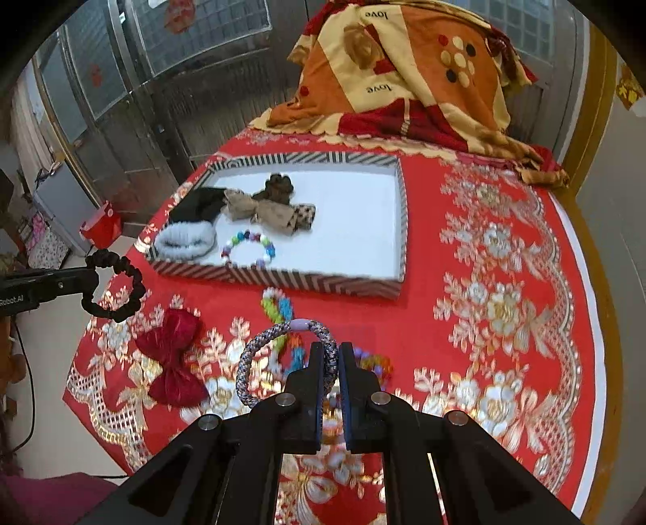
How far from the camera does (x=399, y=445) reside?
5.2cm

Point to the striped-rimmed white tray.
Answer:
[398,226]

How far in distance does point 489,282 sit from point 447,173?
22.6cm

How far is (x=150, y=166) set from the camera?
1032 mm

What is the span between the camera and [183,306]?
269 millimetres

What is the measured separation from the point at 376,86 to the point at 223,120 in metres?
0.69

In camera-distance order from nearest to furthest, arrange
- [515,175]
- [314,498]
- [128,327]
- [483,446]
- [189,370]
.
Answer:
[483,446]
[314,498]
[189,370]
[128,327]
[515,175]

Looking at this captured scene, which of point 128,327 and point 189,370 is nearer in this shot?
point 189,370

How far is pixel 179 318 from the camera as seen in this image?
0.763ft

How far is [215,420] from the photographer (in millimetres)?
60

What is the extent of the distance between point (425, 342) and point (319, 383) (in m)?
0.17

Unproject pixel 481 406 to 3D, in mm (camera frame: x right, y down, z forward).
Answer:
(145, 111, 178)

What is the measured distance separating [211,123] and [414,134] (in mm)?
870

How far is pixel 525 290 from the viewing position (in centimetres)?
23.3

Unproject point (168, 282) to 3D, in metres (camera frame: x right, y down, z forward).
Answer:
(-0.213, -0.005, 0.291)

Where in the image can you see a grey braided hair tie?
(259, 355)

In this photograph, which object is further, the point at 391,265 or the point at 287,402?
the point at 391,265

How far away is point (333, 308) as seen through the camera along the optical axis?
0.25 metres

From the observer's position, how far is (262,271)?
24.2cm

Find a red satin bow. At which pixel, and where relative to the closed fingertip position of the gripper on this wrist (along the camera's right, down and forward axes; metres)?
[174,355], offset (-0.159, 0.036, 0.090)
